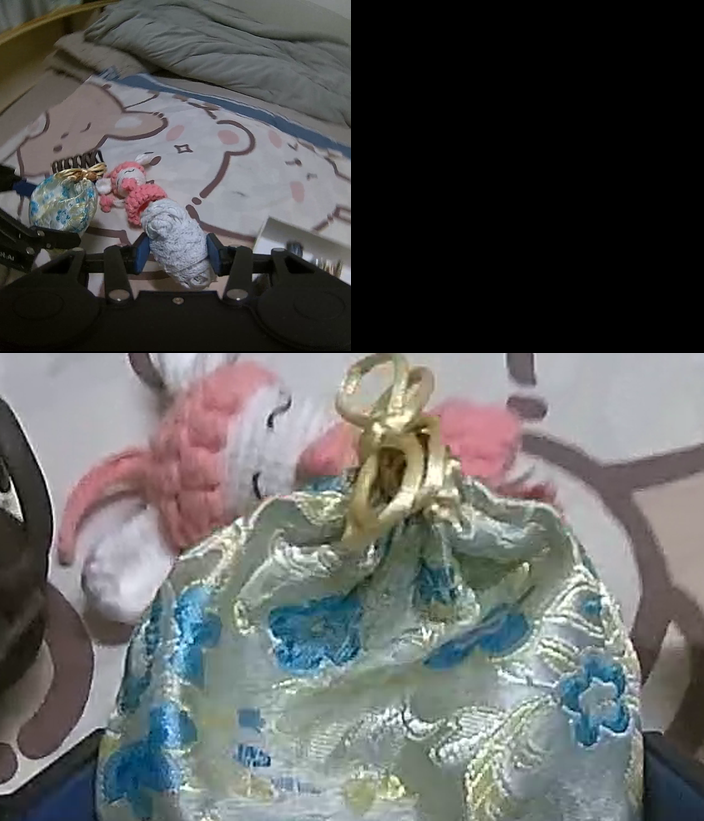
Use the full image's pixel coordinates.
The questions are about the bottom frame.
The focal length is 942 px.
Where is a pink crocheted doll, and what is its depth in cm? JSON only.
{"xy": [218, 467], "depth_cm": 23.9}
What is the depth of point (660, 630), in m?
0.278
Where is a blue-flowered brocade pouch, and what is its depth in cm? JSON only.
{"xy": [367, 742], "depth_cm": 12.6}
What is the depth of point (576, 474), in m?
0.307
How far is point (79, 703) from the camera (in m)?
0.236
